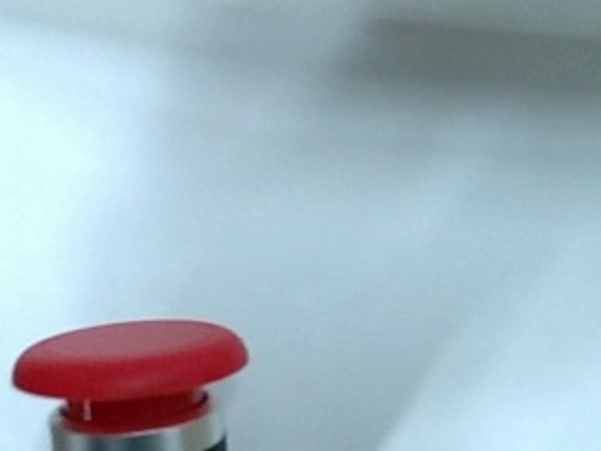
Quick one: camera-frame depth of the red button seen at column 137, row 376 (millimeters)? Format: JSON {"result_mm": 136}
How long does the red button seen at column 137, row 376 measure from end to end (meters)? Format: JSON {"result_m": 0.038}
